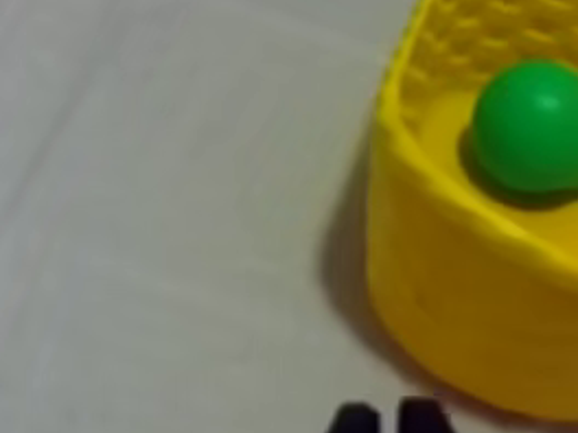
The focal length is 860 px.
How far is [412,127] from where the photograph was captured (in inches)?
15.86

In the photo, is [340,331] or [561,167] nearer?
[340,331]

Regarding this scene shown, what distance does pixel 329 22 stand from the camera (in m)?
0.459

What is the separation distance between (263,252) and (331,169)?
0.202 feet

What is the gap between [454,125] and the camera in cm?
42.2

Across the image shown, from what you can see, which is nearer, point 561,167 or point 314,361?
point 314,361

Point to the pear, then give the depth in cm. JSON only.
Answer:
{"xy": [537, 127], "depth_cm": 37.6}

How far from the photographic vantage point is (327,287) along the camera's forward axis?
34.7 cm

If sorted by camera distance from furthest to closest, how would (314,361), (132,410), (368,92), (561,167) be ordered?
1. (368,92)
2. (561,167)
3. (314,361)
4. (132,410)

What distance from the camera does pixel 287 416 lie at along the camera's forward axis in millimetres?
306

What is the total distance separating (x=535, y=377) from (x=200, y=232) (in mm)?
145

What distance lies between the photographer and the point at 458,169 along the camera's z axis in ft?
1.333

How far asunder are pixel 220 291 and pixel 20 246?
0.081 m

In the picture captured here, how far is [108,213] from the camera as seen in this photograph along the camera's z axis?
1.122 feet

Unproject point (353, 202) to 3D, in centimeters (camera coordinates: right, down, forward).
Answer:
(2.9, -0.6, 38.0)

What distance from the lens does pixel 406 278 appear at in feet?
0.973

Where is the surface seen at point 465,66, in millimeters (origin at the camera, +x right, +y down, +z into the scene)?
(89, -77, 426)

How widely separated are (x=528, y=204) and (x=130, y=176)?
0.190m
